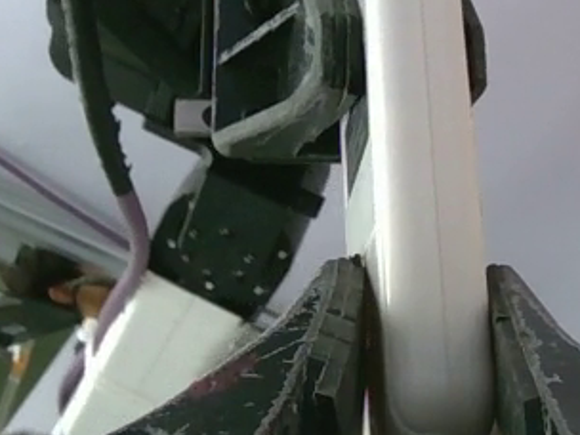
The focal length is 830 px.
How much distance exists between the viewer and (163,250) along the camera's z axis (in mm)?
362

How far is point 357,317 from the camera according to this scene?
0.389 feet

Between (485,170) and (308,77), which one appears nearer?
(308,77)

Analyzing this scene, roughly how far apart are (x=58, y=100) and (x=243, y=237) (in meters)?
0.466

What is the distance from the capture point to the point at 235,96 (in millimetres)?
212

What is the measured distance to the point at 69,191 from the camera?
2.649 feet

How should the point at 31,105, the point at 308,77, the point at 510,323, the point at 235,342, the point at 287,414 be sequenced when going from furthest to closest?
1. the point at 31,105
2. the point at 235,342
3. the point at 308,77
4. the point at 510,323
5. the point at 287,414

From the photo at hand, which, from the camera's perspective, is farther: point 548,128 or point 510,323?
point 548,128

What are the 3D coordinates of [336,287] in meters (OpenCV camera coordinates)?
(0.008, 0.010, 0.127)

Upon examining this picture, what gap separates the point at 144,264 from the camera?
14.44 inches

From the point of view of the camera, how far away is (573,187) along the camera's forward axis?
683mm

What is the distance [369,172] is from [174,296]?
248 millimetres

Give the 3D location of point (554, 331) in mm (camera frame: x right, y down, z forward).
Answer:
(34, 15, 104)

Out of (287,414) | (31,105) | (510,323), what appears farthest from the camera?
(31,105)

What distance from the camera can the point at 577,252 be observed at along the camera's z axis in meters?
0.717

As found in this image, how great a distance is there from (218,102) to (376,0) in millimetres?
85

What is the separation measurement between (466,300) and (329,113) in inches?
2.20

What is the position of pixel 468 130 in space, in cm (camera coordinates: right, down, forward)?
(2.8, -1.4, 12.8)

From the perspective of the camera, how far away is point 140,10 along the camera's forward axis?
0.990 feet

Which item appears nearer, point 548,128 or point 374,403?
point 374,403

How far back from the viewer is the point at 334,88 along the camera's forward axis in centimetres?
14.4

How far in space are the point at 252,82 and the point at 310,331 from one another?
0.113 metres

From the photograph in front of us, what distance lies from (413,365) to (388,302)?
10 millimetres
